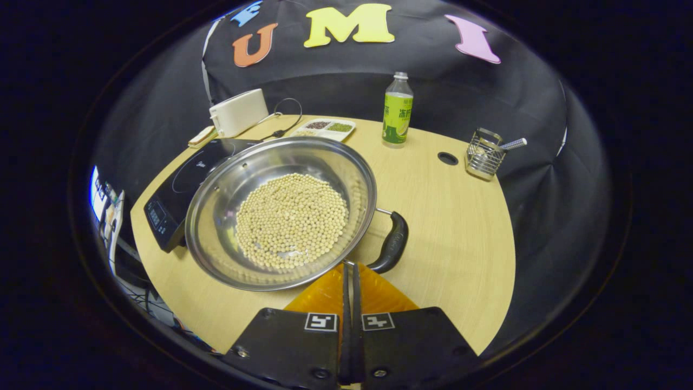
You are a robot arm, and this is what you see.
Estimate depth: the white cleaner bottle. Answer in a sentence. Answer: I don't see the white cleaner bottle anywhere in the frame.
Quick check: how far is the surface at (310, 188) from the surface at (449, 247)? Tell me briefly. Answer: Estimated: 0.243 meters.
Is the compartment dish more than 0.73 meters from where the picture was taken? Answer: no
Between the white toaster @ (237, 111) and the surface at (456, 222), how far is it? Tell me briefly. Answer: Just about 0.725 meters.
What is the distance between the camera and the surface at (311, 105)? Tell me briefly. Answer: Maybe 0.631 meters.
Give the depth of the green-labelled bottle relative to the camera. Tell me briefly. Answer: About 0.324 meters.
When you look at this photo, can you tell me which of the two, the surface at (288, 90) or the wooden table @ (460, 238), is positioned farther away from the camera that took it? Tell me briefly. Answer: The surface at (288, 90).
